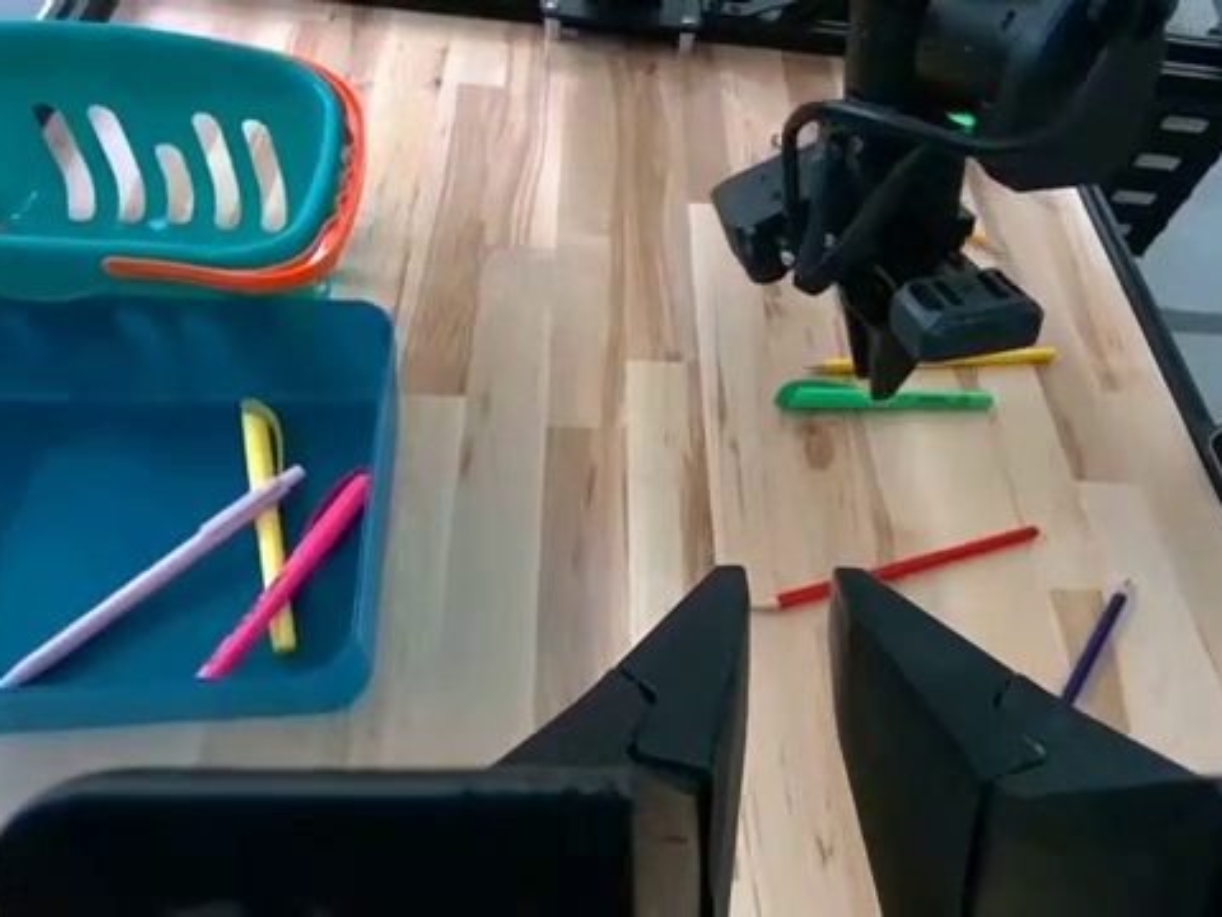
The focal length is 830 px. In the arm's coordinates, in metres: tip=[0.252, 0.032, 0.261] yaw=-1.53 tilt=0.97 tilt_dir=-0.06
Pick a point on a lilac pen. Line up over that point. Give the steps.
Lilac pen: at (248, 508)
Where the gripper would land: (656, 902)
Gap right in the image ~ -0.199 m
Gap up in the image ~ 0.154 m
Image right, in the arm's axes = (cos(yaw), sin(yaw)) = (cos(-1.53), sin(-1.53)) = (0.041, -0.999)
Image up, in the arm's axes = (-sin(yaw), cos(yaw)) = (0.999, 0.041)
Move = gap right * image right + gap up * image up = -0.199 * (0.041, -0.999) + 0.154 * (0.999, 0.041) = (0.146, 0.205) m
New position = tip + move = (0.252, 0.032) + (0.146, 0.205) = (0.398, 0.237) m
Length of the move = sqrt(0.146**2 + 0.205**2) = 0.252 m
Lined up already (within 0.02 m)? 0.252 >= 0.02, so no
